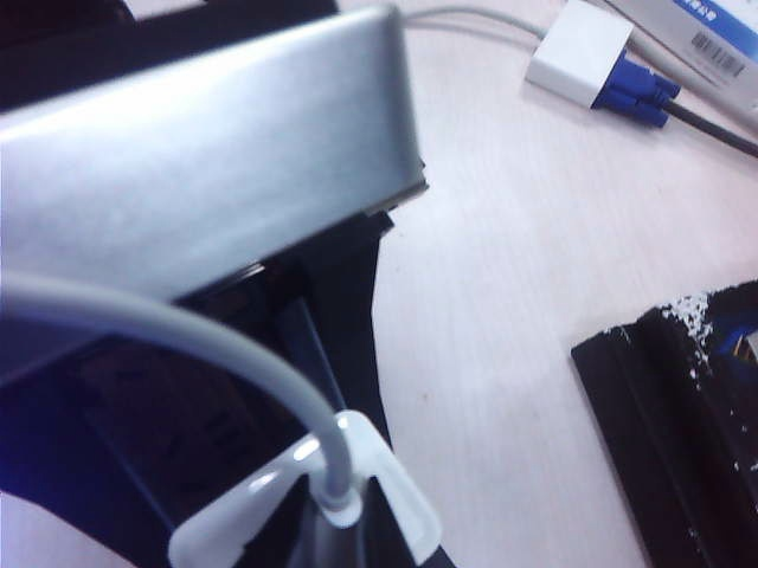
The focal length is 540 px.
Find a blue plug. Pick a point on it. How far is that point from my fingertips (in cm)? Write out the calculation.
Where the fingertips would meet: pixel (335, 491), depth ≈ 9.6 cm
Blue plug: pixel (630, 91), depth ≈ 25.4 cm
Forward = object depth - fingertip depth = 25.4 - 9.6 = 15.8 cm
Right of the fingertips ≈ 12.4 cm
Down from the fingertips ≈ -12.7 cm
Distance = √(forward² + right² + down²) = √(15.8² + 12.4² + (-12.7)²) = 23.8 cm
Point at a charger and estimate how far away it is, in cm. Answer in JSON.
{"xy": [237, 520], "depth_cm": 9.5}
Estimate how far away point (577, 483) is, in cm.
19.7
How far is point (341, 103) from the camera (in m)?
0.075
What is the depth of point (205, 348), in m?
0.073
